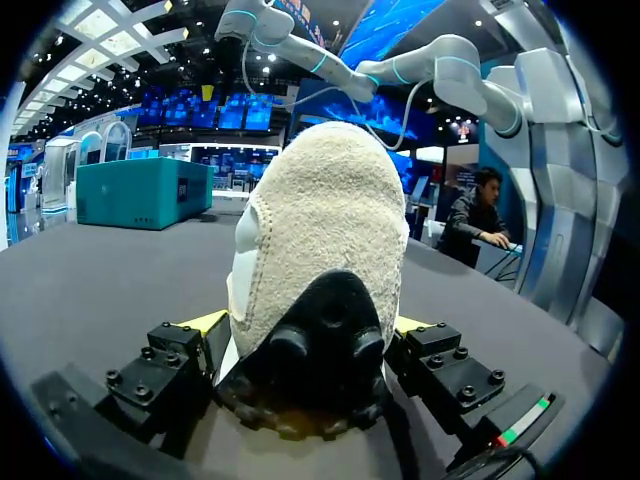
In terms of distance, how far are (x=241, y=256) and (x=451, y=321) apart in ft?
0.660

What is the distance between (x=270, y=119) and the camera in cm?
481.0

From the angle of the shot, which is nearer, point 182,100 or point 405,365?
point 405,365

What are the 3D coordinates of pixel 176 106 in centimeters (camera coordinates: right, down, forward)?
(-382.9, -370.5, 409.3)

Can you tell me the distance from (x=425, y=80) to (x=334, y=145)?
0.620 m

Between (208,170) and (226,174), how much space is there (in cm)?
512.2

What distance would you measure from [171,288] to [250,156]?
5570 millimetres

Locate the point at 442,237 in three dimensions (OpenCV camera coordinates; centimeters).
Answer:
(98.6, -1.4, 141.1)

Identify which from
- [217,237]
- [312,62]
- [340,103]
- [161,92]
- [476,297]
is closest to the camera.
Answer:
[476,297]

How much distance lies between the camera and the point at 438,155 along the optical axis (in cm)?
400.4

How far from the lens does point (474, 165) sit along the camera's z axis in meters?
3.245

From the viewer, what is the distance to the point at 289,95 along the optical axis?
4.567 m

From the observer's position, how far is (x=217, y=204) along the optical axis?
0.754 metres

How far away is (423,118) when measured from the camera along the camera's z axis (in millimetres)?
2795

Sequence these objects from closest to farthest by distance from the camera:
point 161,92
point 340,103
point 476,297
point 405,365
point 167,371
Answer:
point 167,371, point 405,365, point 476,297, point 340,103, point 161,92

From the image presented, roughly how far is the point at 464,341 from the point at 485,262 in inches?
43.13

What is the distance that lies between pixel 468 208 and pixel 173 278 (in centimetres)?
157.8

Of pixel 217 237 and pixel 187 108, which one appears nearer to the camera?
pixel 217 237

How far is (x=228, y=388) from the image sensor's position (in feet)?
0.200

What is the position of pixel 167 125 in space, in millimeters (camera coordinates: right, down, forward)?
(-4095, -3188, 4225)

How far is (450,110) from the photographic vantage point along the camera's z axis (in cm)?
364.8

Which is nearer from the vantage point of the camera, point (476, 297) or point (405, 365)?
point (405, 365)

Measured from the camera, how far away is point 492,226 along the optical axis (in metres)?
1.142
